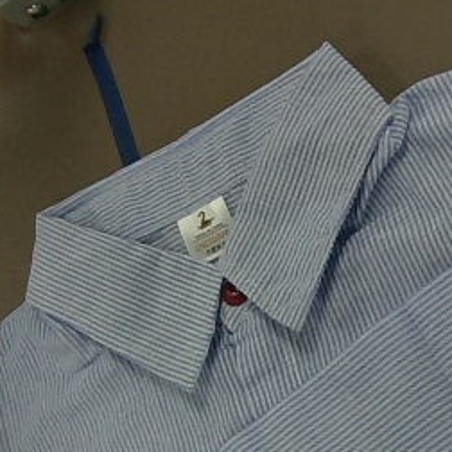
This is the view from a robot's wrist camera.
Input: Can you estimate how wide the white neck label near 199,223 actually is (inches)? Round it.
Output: Maybe 1 in.
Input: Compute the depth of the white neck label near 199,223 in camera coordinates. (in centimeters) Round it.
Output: 37 cm or so.
